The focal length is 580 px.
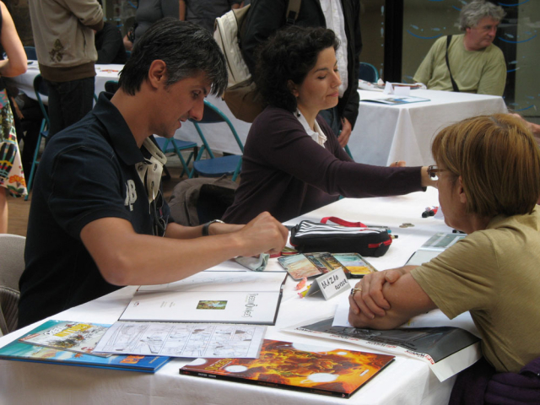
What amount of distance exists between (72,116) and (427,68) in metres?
3.06

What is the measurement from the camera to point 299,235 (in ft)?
5.05

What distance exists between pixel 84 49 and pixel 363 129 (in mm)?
1919

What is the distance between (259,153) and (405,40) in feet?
17.3

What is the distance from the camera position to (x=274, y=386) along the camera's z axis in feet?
2.83

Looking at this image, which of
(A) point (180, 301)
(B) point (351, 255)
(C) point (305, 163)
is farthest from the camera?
(C) point (305, 163)

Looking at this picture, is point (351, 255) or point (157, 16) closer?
point (351, 255)

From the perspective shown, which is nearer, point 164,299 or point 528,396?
point 528,396

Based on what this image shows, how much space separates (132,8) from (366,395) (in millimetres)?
8731

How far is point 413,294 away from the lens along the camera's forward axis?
1053mm

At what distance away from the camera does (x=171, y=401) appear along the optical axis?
36.6 inches

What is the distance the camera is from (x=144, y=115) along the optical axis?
142 centimetres

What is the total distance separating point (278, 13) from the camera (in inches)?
106

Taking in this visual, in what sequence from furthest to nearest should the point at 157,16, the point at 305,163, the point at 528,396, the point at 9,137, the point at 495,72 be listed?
the point at 157,16 → the point at 495,72 → the point at 9,137 → the point at 305,163 → the point at 528,396

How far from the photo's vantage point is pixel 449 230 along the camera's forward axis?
1718 millimetres

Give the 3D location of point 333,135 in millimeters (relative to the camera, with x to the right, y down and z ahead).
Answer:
(261, -274, 2375)

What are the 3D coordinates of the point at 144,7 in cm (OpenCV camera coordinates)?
(-132, -205, 611)

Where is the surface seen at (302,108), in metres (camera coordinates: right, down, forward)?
(0.12, -0.36, 2.20)

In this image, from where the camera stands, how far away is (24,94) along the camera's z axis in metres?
5.08

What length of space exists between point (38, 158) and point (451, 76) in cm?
380

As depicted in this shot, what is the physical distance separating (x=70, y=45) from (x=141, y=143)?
2.65 meters

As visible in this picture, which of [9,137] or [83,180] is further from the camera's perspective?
[9,137]

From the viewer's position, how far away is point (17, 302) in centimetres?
146
